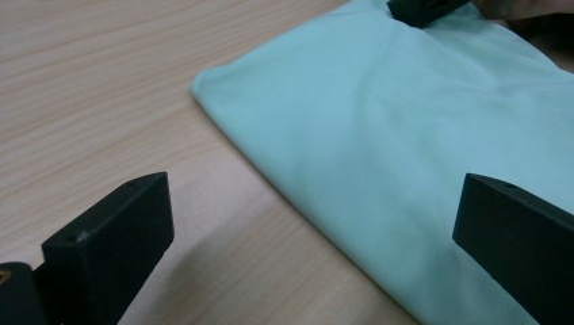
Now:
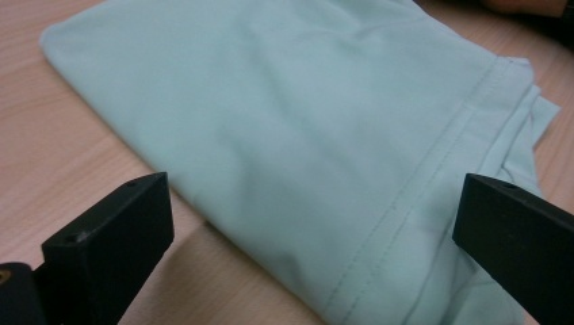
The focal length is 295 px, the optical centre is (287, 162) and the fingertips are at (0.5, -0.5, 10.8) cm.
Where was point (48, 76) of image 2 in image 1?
[199, 122]
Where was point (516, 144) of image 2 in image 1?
out of view
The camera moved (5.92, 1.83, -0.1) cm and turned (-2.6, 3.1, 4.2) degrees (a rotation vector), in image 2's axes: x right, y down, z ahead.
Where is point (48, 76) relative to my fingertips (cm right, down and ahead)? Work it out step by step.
Match in image 1: (199, 122)
Lens distortion: small
Corrected for the turn = (199, 122) rotated by (2.6, -3.1, -4.2) degrees = (177, 115)
Disparity in x = 177 - 48 = 129 px
Pixels from centre = 177 - 287 = -110 px
Depth = (focal length · move right - pixels from centre · move ahead) / disparity = (295 · 5.92 - (-110) · (-0.1)) / 129 = (1746.4 - 11) / 129 = 1735.4 / 129 = 13.5 cm
Right of the camera ≈ -11.1 cm
Down from the camera ≈ -4.0 cm
From the fingertips = (right, down, depth) - fingertips = (-11.1, -4.0, 13.5) - (0.5, -0.5, 10.8) = (-11.6, -3.5, 2.7) cm
Between the fingers? no
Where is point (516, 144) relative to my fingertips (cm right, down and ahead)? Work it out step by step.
Match in image 1: out of view, so can't triangulate
Depth by eye ≈ 13.5 cm
Right of the camera = (x - centre x) · depth / focal length = (516 - 287) · 13.5 / 295 = 10.5 cm
Down from the camera = (y - centre y) · depth / focal length = (144 - 162) · 13.5 / 295 = -0.8 cm
From the fingertips = (right, down, depth) - fingertips = (10.5, -0.8, 13.5) - (0.5, -0.5, 10.8) = (10.0, -0.3, 2.7) cm
Between the fingers? no
